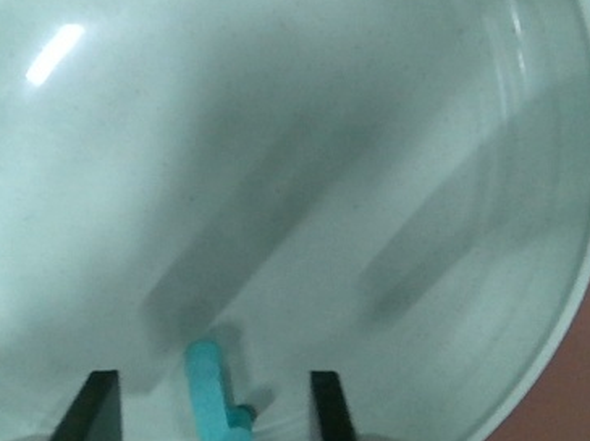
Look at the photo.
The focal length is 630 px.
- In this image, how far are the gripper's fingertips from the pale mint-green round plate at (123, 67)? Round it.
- 9 cm
